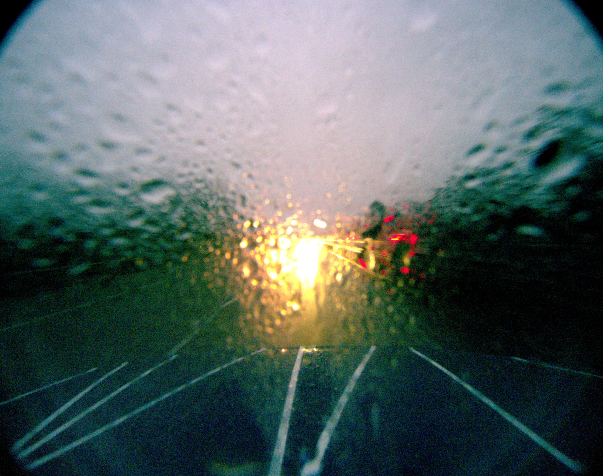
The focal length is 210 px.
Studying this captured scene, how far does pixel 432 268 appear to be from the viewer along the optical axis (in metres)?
5.82

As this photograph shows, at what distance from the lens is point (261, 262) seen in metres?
15.6

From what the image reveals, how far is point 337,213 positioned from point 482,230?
16939 millimetres

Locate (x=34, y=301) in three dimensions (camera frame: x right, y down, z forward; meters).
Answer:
(-8.43, 1.92, 6.67)

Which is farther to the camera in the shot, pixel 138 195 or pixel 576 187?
pixel 138 195

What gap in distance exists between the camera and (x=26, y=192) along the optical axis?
42.8 feet

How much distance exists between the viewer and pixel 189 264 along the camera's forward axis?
15958 millimetres

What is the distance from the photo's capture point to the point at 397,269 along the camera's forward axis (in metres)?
9.29

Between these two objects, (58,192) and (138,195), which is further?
(138,195)

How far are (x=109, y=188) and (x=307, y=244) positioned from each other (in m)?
22.5

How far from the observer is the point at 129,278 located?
10.6m

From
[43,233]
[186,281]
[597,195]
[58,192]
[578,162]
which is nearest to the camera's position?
[186,281]

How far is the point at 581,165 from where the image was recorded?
18.5 metres

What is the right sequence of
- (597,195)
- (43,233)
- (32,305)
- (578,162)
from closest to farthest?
(32,305) < (43,233) < (597,195) < (578,162)

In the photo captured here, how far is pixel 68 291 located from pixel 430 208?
38174 mm

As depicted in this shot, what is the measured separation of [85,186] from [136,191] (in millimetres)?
4116

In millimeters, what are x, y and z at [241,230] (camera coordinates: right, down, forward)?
(-14289, -2349, 49511)

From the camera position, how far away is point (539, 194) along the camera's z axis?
1772 centimetres

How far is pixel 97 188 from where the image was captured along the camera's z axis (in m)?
18.6

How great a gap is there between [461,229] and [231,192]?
31472 millimetres

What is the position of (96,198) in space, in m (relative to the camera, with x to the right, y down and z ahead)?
(-17.59, -3.55, 18.10)

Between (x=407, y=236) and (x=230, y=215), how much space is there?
889 inches
